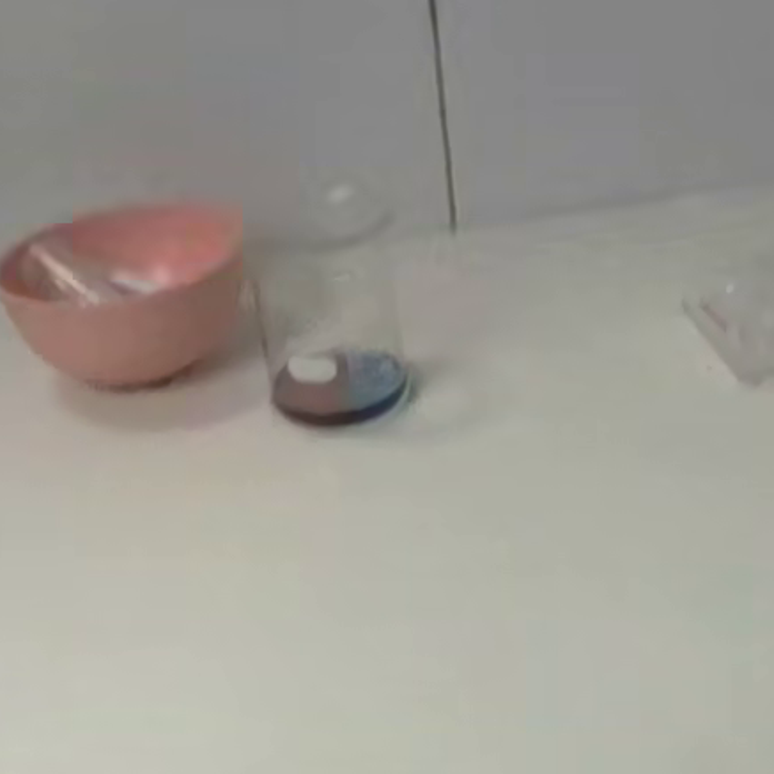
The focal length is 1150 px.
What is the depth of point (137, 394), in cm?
65.2
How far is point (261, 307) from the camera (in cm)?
64.6
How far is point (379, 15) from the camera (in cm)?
75.0
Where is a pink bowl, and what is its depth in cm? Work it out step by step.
Pixel: (121, 309)
Edges: (8, 317), (248, 277)
Size in pixels = √((248 − 8)² + (317 − 277)²) = 243 px
Real size ≈ 13.3 cm
Depth = focal length × real size / size in pixels = 1150 × 13.3 / 243 = 62.9 cm
